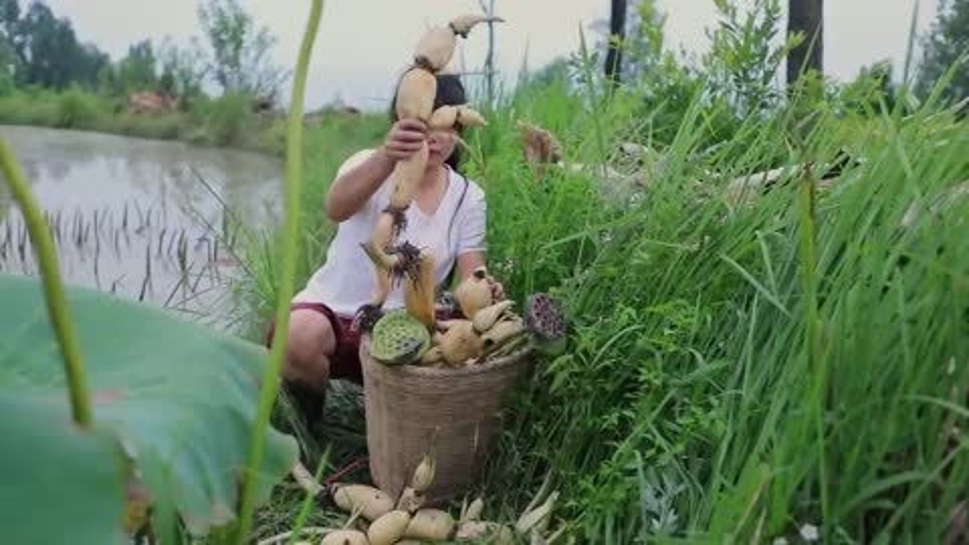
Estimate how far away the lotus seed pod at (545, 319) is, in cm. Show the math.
Opposite edges: (536, 292), (553, 355)
True size ≈ 9.6 cm
Size in pixels = sqrt((553 - 536)^2 + (355 - 292)^2) = 65 px
Focal length ≈ 1230 px
Depth = focal length * true size / size in pixels = 1230 * 9.6 / 65 = 181.7 cm
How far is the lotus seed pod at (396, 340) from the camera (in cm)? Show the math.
Opposite edges: (369, 337), (431, 337)
True size ≈ 9.3 cm
Size in pixels = 431 - 369 = 62 px
Depth = focal length * true size / size in pixels = 1230 * 9.3 / 62 = 184.5 cm
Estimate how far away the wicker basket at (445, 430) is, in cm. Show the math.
Opposite edges: (361, 355), (531, 356)
True size ≈ 26.6 cm
Size in pixels = sqrt((531 - 361)^2 + (356 - 355)^2) = 170 px
Depth = focal length * true size / size in pixels = 1230 * 26.6 / 170 = 192.5 cm
